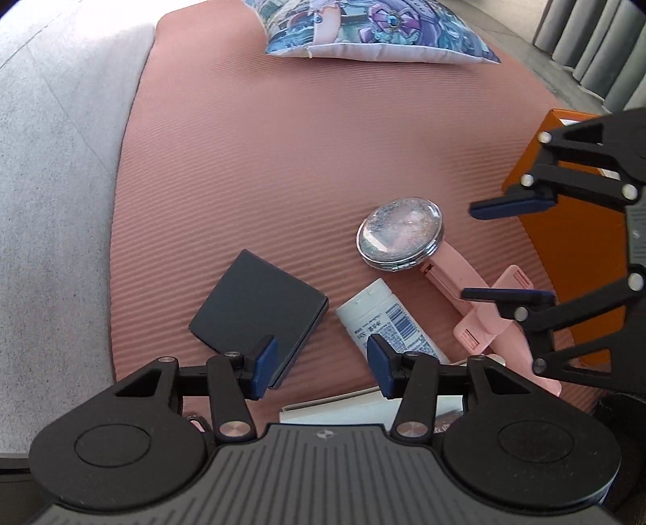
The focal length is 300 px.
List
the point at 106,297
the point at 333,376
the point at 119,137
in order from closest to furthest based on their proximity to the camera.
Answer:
1. the point at 333,376
2. the point at 106,297
3. the point at 119,137

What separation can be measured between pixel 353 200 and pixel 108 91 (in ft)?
1.218

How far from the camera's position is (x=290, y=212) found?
0.874 ft

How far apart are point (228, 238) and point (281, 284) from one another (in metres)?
0.086

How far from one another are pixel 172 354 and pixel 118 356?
0.058 meters

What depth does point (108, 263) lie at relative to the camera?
0.253m

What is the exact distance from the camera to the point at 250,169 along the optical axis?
287 mm

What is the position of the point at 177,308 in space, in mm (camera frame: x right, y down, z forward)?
(-124, 33, 231)

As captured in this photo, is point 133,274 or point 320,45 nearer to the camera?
point 133,274

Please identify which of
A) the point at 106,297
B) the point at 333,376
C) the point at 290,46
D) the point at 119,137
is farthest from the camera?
the point at 119,137

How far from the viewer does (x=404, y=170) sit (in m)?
0.286

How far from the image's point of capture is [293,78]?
0.353 m

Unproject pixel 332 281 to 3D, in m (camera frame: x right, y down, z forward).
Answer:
(0.006, 0.009, 0.241)

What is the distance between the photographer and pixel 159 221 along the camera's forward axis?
0.265m

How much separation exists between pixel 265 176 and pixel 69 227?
19.8cm

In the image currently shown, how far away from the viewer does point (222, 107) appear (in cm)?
33.1

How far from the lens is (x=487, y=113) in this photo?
0.334 meters

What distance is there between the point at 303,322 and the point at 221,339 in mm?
56

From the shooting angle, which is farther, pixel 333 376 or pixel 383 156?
pixel 383 156

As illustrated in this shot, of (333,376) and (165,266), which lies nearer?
(333,376)

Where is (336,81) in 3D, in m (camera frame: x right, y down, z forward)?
(0.015, -0.253, 0.349)

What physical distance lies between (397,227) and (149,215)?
24.0 centimetres

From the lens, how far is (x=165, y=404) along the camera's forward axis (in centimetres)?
6.5
